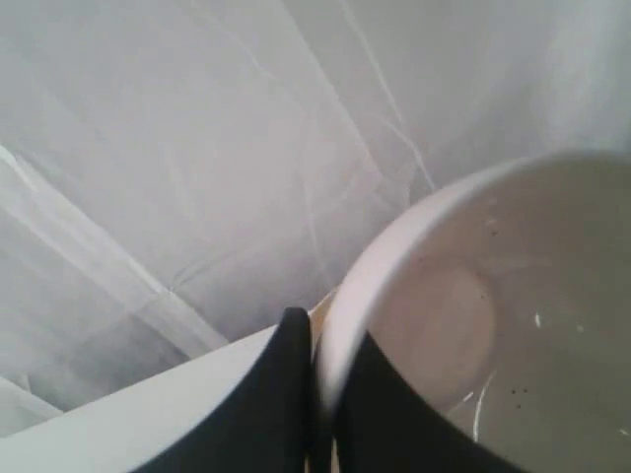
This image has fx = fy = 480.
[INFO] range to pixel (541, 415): 16 centimetres.
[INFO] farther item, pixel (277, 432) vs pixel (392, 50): Pixel (392, 50).
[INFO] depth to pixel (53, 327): 59 centimetres.
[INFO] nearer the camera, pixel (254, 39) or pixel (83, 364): Pixel (254, 39).
